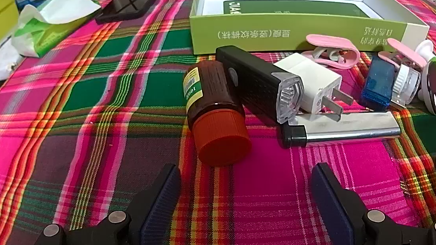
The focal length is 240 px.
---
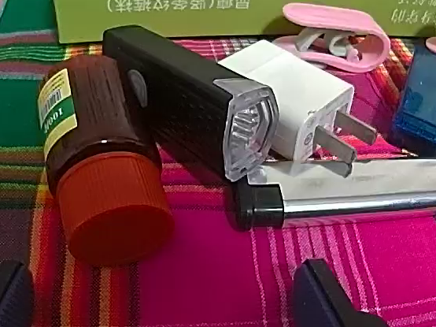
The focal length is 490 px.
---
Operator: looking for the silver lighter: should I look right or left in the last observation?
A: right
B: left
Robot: A
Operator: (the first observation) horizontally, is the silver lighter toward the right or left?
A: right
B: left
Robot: A
